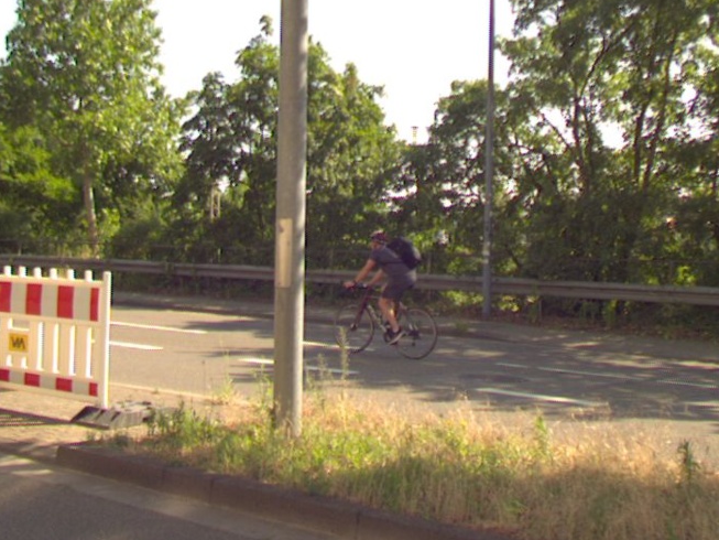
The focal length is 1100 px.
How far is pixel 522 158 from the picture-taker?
1003 inches

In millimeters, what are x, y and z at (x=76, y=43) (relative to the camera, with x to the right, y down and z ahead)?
(-7933, -6141, 29915)

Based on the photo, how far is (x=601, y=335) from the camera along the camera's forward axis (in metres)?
18.5

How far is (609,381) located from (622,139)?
13.3m

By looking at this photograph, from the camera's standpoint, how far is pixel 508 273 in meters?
22.0

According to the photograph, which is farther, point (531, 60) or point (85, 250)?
point (85, 250)

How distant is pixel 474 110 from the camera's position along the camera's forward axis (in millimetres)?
24859

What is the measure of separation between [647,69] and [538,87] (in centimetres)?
228

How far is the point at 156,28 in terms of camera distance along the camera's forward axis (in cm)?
3166

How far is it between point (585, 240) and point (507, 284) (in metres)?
1.75

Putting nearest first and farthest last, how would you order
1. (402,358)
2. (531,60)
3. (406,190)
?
(402,358) → (531,60) → (406,190)

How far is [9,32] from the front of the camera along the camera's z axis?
101 ft

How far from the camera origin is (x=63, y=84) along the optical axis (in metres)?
30.0

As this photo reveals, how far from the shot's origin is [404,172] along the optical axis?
81.5ft

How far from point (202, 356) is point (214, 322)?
248 inches

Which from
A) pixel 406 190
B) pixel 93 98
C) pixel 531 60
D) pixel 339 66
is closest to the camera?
pixel 531 60

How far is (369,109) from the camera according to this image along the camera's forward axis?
27.3 metres

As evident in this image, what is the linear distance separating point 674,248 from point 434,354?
8.63 m

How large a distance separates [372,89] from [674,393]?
18579mm

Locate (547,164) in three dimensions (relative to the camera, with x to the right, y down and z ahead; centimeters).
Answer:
(401, -221, 2383)

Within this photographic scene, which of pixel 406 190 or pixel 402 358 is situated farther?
pixel 406 190

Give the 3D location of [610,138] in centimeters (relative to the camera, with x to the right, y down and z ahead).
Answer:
(504, -261, 2256)

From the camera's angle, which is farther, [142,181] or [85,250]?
[142,181]
